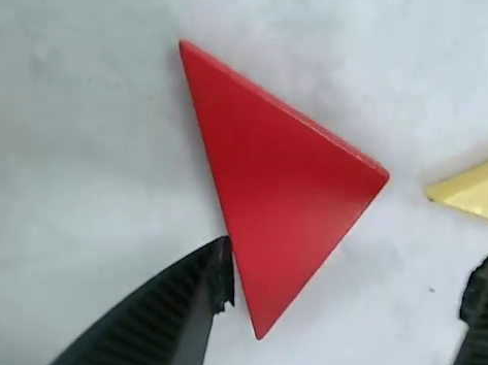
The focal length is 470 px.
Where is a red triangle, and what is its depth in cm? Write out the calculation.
Pixel: (277, 186)
Opposite edges: (217, 190), (360, 151)
Apparent size = sqrt((360 - 217)^2 + (190 - 151)^2) = 148 px
Physical size ≈ 4.2 cm
Distance = focal length * physical size / apparent size = 470 * 4.2 / 148 = 13.3 cm
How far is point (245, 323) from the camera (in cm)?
16.1
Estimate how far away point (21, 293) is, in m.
0.158
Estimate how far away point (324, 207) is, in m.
0.135
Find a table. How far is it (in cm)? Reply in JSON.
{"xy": [70, 196], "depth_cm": 14.4}
